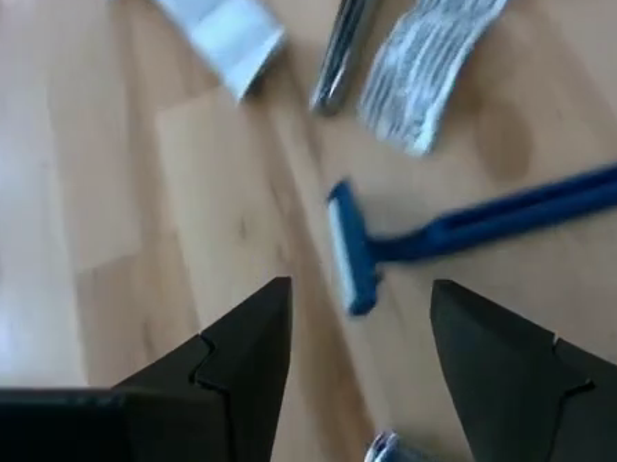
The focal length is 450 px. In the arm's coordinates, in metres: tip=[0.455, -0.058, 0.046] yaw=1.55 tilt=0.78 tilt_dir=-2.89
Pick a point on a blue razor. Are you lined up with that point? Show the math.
Blue razor: at (527, 213)
Spot straight below the gripper: (366, 309)
Offset right in the picture ≈ 0.043 m
Offset up in the picture ≈ 0.025 m
Picture right, in the arm's axes = (cos(yaw), sin(yaw)) = (cos(1.55), sin(1.55)) = (0.021, 1.000)
Picture up, in the arm's axes = (-sin(yaw), cos(yaw)) = (-1.000, 0.021)
Move = offset right × picture right + offset up × picture up = 0.043 × (0.021, 1.000) + 0.025 × (-1.000, 0.021) = (-0.024, 0.044) m
New position = tip + move = (0.455, -0.058) + (-0.024, 0.044) = (0.431, -0.014) m
Distance to move = √((-0.024)² + 0.044²) = 0.050 m
Lined up (within 0.02 m)? 0.050 ≥ 0.02, so no
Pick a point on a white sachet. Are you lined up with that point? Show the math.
White sachet: at (217, 17)
Spot straight below the gripper: (366, 309)
Offset right in the picture ≈ -0.053 m
Offset up in the picture ≈ 0.116 m
Picture right, in the arm's axes = (cos(yaw), sin(yaw)) = (cos(1.55), sin(1.55)) = (0.021, 1.000)
Picture up, in the arm's axes = (-sin(yaw), cos(yaw)) = (-1.000, 0.021)
Move = offset right × picture right + offset up × picture up = -0.053 × (0.021, 1.000) + 0.116 × (-1.000, 0.021) = (-0.117, -0.051) m
New position = tip + move = (0.455, -0.058) + (-0.117, -0.051) = (0.338, -0.109) m
Distance to move = √((-0.117)² + (-0.051)²) = 0.128 m
Lined up (within 0.02 m)? 0.128 ≥ 0.02, so no
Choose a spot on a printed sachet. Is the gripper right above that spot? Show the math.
Printed sachet: at (439, 46)
Spot straight below the gripper: (366, 309)
Offset right in the picture ≈ 0.026 m
Offset up in the picture ≈ 0.081 m
Picture right, in the arm's axes = (cos(yaw), sin(yaw)) = (cos(1.55), sin(1.55)) = (0.021, 1.000)
Picture up, in the arm's axes = (-sin(yaw), cos(yaw)) = (-1.000, 0.021)
Move = offset right × picture right + offset up × picture up = 0.026 × (0.021, 1.000) + 0.081 × (-1.000, 0.021) = (-0.080, 0.028) m
New position = tip + move = (0.455, -0.058) + (-0.080, 0.028) = (0.375, -0.030) m
Distance to move = √((-0.080)² + 0.028²) = 0.085 m
Lined up (within 0.02 m)? 0.085 ≥ 0.02, so no
